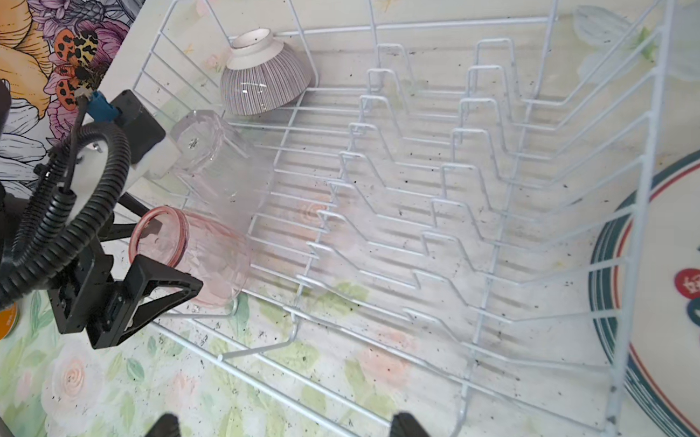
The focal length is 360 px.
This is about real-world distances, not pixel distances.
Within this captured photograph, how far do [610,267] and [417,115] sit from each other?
20.2cm

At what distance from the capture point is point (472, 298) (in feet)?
1.039

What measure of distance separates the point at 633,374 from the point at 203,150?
1.083ft

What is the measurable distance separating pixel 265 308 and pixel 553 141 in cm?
29.6

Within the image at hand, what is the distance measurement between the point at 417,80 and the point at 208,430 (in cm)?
39.9

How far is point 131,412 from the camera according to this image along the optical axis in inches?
14.17

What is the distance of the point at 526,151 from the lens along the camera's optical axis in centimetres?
35.0

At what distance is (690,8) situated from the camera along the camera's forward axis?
1.174 feet

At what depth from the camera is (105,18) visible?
0.663 meters

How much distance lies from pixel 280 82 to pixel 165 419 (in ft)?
1.184

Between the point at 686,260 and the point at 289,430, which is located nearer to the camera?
the point at 686,260

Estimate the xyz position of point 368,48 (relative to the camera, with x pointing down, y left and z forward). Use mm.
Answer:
(-189, -17, 448)

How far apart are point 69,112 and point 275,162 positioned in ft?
1.735

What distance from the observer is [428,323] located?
12.56 inches

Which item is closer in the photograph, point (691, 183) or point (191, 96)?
point (691, 183)

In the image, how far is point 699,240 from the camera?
10.46 inches

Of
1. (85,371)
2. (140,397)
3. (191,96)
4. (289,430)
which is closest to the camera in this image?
(289,430)

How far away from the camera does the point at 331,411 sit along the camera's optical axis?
1.023 ft

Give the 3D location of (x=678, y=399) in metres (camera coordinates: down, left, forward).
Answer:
(0.092, -0.175, 0.233)

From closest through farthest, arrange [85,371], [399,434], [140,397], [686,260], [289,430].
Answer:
[399,434] → [686,260] → [289,430] → [140,397] → [85,371]

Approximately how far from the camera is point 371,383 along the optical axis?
0.312 m

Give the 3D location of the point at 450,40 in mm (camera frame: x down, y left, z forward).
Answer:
(-177, -102, 417)

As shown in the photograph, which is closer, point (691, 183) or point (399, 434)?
point (399, 434)
